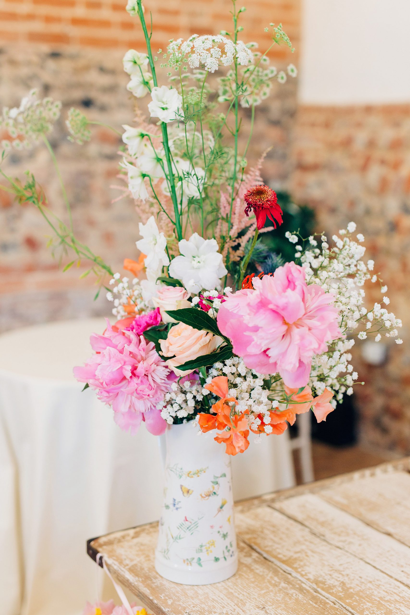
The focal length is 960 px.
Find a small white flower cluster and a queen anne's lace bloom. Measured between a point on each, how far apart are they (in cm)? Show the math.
Small white flower cluster: at (347, 302), depth ≈ 118.7 cm
Queen anne's lace bloom: at (208, 52), depth ≈ 112.5 cm
Offset across the image ≈ 34.1 cm
Depth offset = 118.7 − 112.5 = 6.2 cm
Straight-line distance = √(offset across the image² + depth offset²) = √(34.1² + 6.2²) = 34.7 cm
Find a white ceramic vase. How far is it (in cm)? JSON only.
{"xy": [197, 510], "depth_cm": 121.8}
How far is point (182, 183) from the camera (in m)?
1.197
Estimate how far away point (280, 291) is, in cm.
106.9
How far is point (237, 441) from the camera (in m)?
1.115
